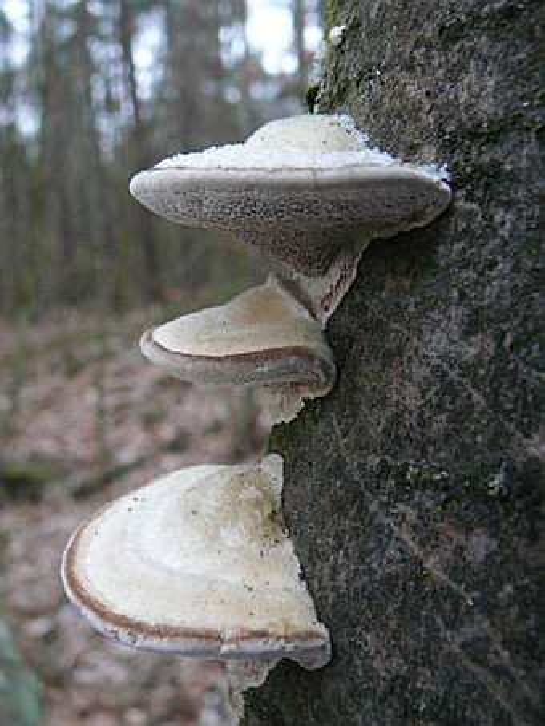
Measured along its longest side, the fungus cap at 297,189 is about 10.0 cm.
